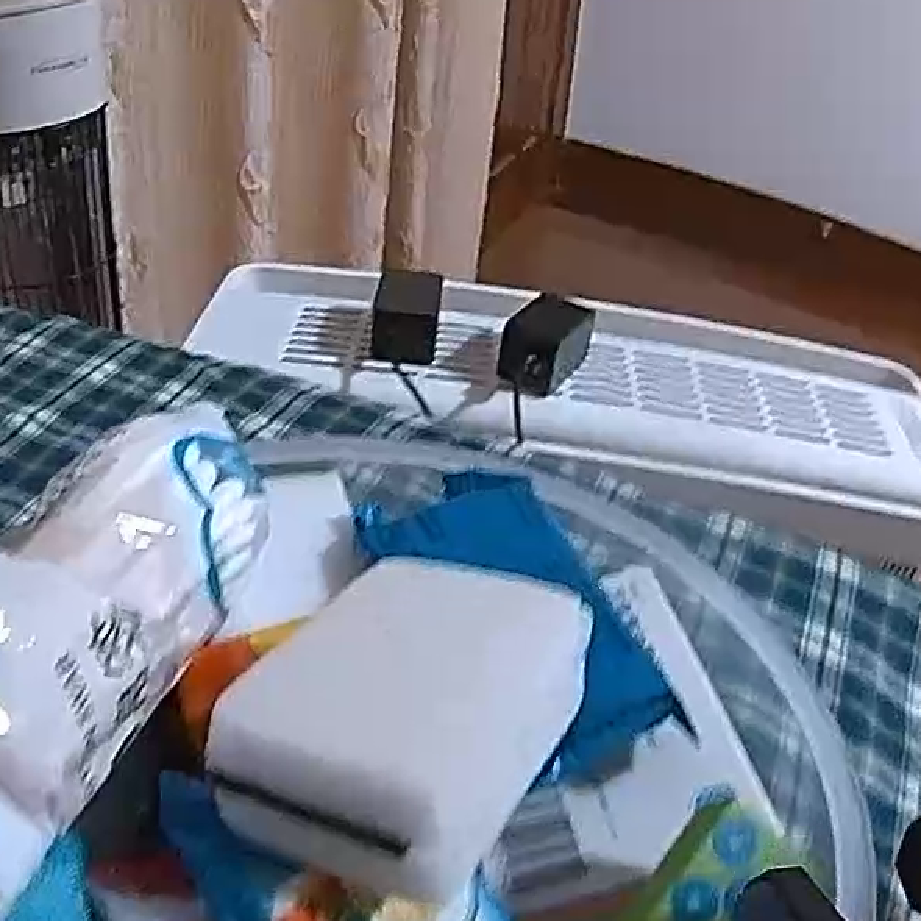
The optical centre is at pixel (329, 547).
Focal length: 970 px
position of the white sponge wrt camera, x forward, y left, z up, units millimetres? Answer: (144, -5, -23)
